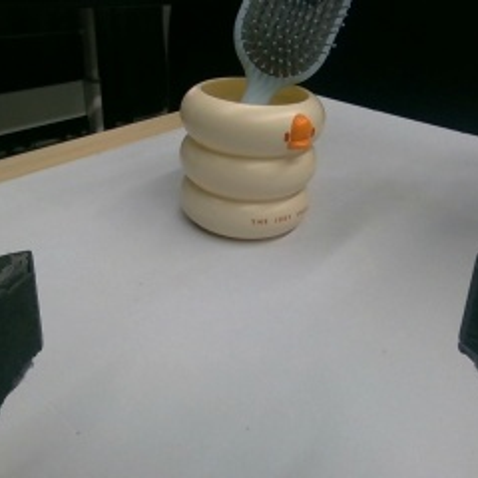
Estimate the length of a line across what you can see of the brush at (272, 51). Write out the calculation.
Physical size ≈ 6.5 cm
Opposite edges: (238, 51), (327, 51)
Size in pixels = 327 - 238 = 89 px
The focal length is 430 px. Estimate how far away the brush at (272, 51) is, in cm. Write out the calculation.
Distance from the camera = focal length × physical size / size in pixels = 430 × 6.5 / 89 = 31.4 cm
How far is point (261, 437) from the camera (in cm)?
19.4
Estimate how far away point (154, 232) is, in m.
0.333
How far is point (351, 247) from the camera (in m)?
0.329
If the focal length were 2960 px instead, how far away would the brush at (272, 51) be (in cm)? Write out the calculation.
Distance from the camera = focal length × physical size / size in pixels = 2960 × 6.5 / 89 = 216.2 cm
